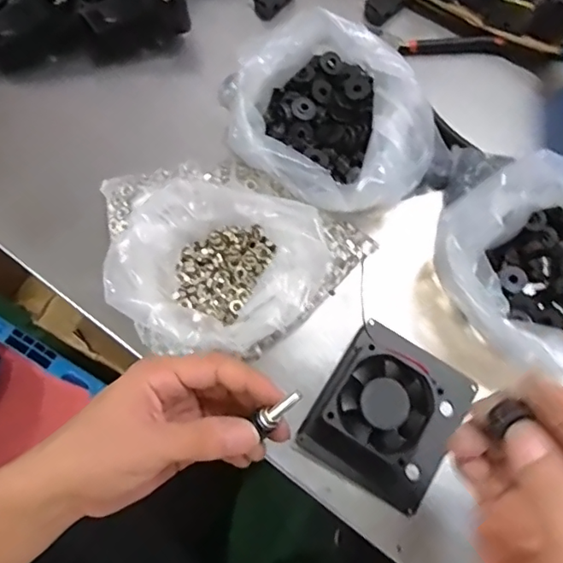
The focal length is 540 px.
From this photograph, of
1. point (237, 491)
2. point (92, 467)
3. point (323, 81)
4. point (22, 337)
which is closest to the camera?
point (92, 467)

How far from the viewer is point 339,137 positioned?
1.313 feet

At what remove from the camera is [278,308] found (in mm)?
325

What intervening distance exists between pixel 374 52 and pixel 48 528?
0.363m

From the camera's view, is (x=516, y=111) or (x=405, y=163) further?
(x=516, y=111)

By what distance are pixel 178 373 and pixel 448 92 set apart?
0.344 m

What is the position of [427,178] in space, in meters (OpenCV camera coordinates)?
(0.111, -0.078, 0.407)

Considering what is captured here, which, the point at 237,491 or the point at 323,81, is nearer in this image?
the point at 323,81

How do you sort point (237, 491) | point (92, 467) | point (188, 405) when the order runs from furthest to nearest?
point (237, 491) → point (188, 405) → point (92, 467)

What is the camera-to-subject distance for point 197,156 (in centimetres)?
50.5

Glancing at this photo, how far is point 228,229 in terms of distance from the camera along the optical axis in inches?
15.40

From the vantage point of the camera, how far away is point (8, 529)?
304 mm

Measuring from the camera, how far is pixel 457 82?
46.8 centimetres

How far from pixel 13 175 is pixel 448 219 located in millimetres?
364

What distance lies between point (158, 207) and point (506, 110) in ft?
1.042

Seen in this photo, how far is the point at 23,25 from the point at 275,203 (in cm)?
29.9

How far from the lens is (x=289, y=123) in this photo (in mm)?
408

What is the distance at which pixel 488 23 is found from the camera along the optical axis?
1.461 ft

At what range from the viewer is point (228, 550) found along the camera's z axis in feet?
2.107

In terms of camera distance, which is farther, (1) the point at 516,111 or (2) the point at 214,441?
(1) the point at 516,111

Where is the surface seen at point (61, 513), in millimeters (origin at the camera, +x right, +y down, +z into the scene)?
(-124, 130, 303)

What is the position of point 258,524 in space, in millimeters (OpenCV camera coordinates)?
(-28, 294, 650)

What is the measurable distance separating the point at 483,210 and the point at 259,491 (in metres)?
0.476
